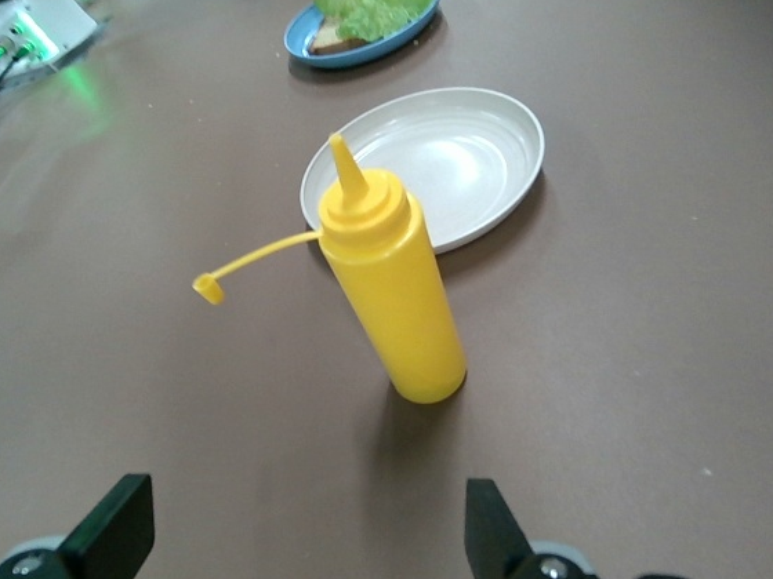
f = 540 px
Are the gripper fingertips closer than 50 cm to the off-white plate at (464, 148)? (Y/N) Y.
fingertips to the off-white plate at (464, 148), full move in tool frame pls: Right: 11.0 cm, up: 15.0 cm, forward: 30.4 cm.
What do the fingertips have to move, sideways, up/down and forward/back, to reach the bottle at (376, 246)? Right: 2.2 cm, up: 7.3 cm, forward: 6.9 cm.
